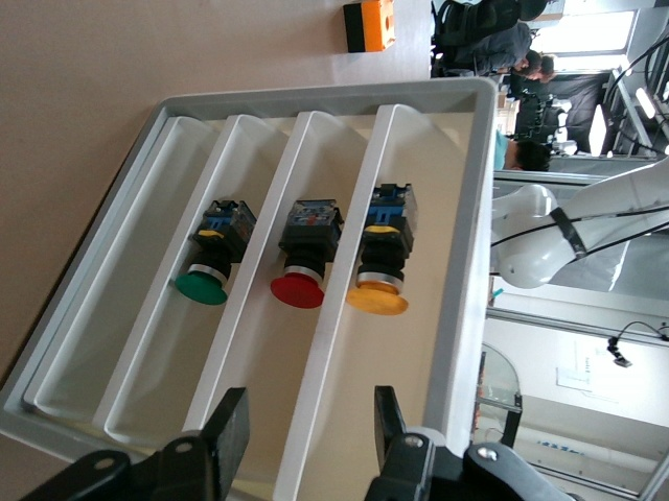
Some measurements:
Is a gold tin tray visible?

No

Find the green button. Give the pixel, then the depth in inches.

212,266, 11.6 inches

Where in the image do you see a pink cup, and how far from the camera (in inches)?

Pink cup not found

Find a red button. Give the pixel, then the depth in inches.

303,266, 10.9 inches

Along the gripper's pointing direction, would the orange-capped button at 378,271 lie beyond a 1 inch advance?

Yes

